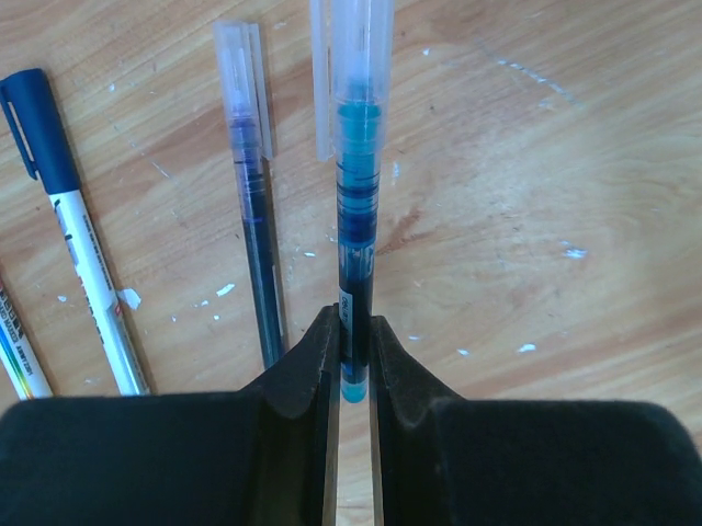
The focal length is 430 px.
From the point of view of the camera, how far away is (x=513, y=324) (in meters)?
0.17

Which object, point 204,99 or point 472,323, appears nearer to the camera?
point 204,99

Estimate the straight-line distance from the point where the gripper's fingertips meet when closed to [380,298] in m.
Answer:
0.03

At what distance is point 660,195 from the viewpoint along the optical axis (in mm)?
154

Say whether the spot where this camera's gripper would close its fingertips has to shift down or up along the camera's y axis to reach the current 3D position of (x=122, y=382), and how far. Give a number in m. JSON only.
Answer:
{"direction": "down", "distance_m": 0.030}

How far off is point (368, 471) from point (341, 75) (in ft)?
0.58

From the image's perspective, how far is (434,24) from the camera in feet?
0.46

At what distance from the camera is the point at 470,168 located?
6.06 inches

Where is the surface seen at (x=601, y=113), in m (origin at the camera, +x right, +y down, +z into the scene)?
(0.084, -0.053, 0.146)

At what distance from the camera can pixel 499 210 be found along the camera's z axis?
15.8 centimetres

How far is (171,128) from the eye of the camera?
0.507 ft

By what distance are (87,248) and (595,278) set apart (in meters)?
0.20

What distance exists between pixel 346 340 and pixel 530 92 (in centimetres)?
10.4

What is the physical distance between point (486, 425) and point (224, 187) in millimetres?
147

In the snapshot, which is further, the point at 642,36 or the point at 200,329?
the point at 200,329

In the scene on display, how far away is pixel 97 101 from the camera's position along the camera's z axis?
15.3cm

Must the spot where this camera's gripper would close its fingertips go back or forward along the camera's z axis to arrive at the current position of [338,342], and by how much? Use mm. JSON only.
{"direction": "back", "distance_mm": 28}

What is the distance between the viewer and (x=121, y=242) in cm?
16.9

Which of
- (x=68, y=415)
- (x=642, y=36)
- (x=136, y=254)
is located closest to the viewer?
(x=68, y=415)

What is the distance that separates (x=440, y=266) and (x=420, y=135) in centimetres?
5.0

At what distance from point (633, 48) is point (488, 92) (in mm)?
48

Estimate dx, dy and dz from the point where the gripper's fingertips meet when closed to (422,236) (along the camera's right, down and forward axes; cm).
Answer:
(2.5, -3.0, 1.3)

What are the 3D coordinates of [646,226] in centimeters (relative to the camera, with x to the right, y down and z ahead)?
(10.7, -1.5, 15.7)

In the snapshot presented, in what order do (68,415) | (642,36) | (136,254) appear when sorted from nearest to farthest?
1. (68,415)
2. (642,36)
3. (136,254)

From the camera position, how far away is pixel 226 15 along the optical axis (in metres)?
0.14

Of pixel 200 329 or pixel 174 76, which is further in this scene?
pixel 200 329

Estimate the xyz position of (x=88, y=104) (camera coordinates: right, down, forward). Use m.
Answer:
(-0.097, -0.059, 0.153)
